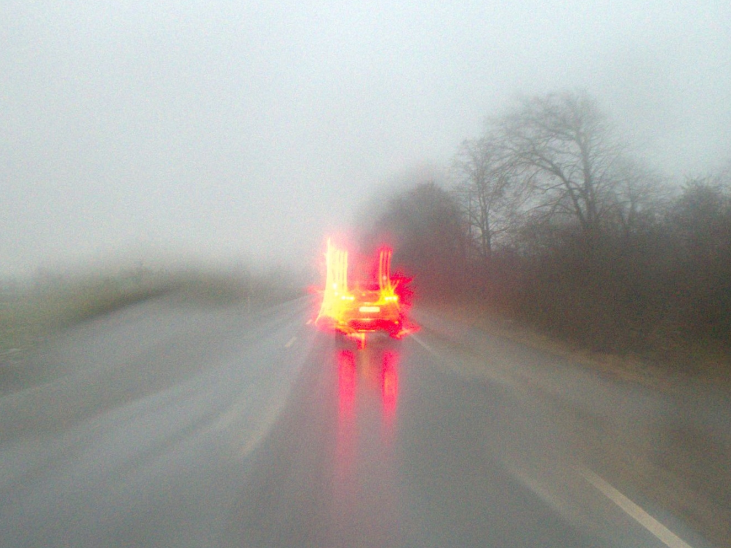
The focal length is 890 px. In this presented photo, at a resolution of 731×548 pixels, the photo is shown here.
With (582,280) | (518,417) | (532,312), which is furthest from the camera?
(532,312)

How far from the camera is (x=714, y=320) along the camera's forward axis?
643 inches

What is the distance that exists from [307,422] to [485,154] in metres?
31.9

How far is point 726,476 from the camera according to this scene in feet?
25.9

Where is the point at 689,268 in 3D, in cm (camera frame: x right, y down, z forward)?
(649, -11, 1773)

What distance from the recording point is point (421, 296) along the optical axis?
22149 mm

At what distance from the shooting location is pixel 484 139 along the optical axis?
41.5m

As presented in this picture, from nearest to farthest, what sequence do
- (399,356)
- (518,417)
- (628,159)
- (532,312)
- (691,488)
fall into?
(691,488) → (518,417) → (399,356) → (532,312) → (628,159)

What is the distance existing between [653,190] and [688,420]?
27543mm

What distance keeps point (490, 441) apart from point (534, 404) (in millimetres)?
3334

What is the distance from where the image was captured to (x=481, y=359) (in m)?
18.9

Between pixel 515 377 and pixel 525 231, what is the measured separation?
81.7ft

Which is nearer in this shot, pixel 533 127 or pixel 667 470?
pixel 667 470

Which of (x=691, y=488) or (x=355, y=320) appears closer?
(x=691, y=488)

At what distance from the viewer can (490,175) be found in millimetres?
41911

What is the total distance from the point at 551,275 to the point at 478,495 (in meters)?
23.4

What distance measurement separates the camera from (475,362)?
18.6 meters

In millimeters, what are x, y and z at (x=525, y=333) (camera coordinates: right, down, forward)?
(5665, 2017, 31481)

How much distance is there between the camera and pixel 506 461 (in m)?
7.73

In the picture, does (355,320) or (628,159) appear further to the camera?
(628,159)

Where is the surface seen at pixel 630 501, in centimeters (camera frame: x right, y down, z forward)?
(192, 157, 642)

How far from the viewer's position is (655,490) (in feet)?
23.8

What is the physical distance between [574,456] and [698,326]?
1001cm
